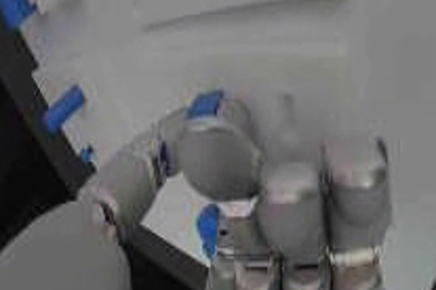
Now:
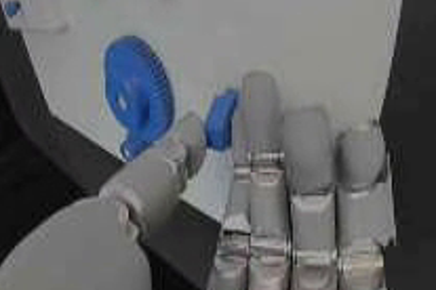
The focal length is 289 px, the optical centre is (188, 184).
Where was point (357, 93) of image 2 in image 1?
[413, 279]
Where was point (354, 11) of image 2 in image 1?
[416, 243]
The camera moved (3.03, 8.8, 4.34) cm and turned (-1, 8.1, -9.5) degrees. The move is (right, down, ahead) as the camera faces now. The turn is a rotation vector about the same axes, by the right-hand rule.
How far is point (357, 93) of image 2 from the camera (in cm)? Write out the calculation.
Match in image 1: (413, 279)
Lens distortion: too large to triangulate
Estimated depth ≈ 10.2 cm
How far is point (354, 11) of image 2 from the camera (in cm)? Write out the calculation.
Match in image 1: (416, 243)
Lens distortion: too large to triangulate
Estimated depth ≈ 8.6 cm
